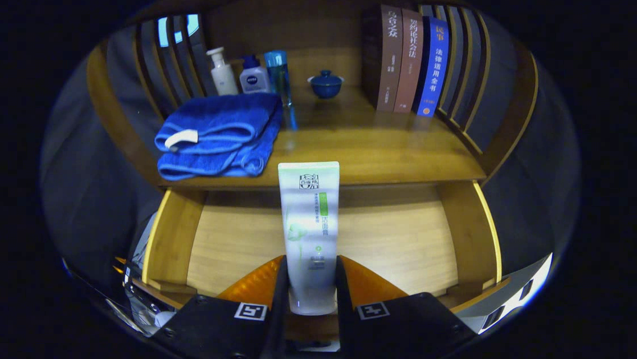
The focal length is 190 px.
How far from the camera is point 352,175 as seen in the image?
0.222 metres

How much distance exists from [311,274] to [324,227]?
0.044m

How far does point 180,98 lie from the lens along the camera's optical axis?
9.88 inches

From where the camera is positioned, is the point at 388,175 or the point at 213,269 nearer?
the point at 388,175

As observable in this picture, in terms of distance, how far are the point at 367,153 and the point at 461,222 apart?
0.222m

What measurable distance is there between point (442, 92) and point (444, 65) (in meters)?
0.075

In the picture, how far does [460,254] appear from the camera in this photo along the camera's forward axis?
0.233 metres

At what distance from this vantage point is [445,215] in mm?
300

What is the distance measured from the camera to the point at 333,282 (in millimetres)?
121

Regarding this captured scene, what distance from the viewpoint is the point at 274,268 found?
11.6 cm

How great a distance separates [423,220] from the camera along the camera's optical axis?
29.9 cm

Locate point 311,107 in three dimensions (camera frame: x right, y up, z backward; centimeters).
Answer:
(-1.3, 16.5, -34.5)

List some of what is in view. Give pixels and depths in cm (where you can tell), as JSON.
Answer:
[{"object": "plain wooden back panel", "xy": [297, 25]}, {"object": "tube", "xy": [309, 219], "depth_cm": 12.3}, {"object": "warm brown wooden cabinet", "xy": [371, 140], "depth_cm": 26.6}]

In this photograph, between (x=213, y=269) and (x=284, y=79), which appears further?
(x=284, y=79)

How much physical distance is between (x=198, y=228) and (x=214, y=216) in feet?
0.153

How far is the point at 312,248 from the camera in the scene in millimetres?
123

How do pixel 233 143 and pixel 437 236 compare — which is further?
pixel 437 236

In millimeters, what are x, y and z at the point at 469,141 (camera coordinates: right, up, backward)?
(268, 79, -244)
